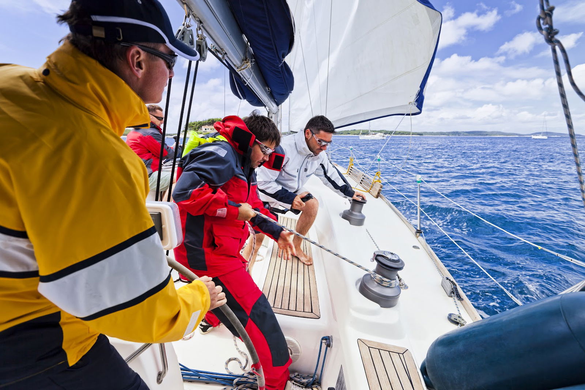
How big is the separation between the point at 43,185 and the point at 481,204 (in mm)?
7958

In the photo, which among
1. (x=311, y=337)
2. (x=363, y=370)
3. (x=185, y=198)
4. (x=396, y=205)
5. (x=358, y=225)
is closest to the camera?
(x=363, y=370)

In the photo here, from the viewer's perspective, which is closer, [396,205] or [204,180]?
[204,180]

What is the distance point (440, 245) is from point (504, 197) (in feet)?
15.7

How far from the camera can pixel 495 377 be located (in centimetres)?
65

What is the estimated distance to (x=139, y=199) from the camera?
1.63 ft

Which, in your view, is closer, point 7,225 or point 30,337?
point 7,225

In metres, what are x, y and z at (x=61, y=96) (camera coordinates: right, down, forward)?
(-0.42, -0.18, 0.46)

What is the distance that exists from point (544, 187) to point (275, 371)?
11414mm

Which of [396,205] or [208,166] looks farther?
[396,205]

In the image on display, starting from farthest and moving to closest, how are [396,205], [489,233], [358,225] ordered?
[396,205] > [489,233] > [358,225]

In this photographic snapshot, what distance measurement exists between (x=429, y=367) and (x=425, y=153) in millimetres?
22266

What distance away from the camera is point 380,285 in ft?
4.39

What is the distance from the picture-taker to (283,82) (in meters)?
2.95

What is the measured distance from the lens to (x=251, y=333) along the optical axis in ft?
4.33

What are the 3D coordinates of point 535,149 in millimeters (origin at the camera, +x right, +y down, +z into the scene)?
(25394, -4796, 26516)

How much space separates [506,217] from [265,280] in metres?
6.04

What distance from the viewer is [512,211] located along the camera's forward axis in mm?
6027

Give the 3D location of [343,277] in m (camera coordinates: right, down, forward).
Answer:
(0.32, 0.51, 1.57)

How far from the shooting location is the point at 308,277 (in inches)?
88.0

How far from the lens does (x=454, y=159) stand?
1593 centimetres

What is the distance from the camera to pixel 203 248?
135 centimetres

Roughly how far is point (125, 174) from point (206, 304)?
476 mm
